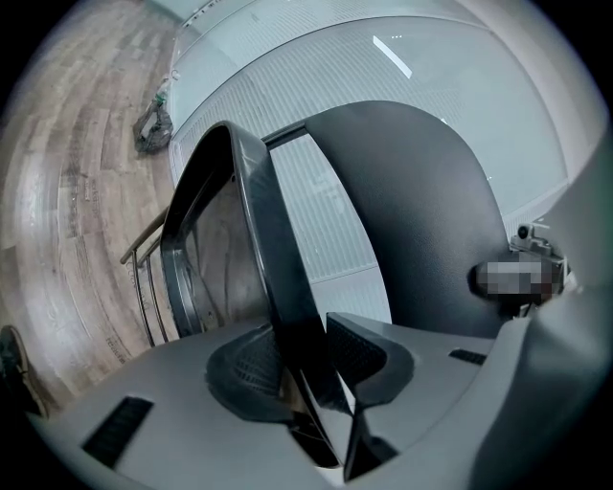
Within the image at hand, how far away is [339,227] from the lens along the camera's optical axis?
50.6 centimetres

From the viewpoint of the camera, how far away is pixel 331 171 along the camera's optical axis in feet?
1.545

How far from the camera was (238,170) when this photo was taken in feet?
0.298

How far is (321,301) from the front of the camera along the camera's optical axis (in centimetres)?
59.1

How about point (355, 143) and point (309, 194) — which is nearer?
point (355, 143)

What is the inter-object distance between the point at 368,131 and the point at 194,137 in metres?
0.985

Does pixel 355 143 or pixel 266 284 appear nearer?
pixel 266 284

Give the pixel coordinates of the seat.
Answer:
(412,211)

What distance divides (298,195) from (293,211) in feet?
0.211

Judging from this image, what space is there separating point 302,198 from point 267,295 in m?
0.487

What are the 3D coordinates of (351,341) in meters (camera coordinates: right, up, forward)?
(0.024, -0.051, 0.067)

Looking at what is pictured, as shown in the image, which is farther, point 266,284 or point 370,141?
point 370,141

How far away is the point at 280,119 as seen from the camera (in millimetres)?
467

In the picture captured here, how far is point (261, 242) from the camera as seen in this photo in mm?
84

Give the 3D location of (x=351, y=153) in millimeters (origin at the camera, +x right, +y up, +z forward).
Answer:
(51, 106, 146)

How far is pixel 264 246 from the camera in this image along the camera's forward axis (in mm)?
85

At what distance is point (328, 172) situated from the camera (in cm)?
47.5

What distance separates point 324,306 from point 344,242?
29.4 centimetres
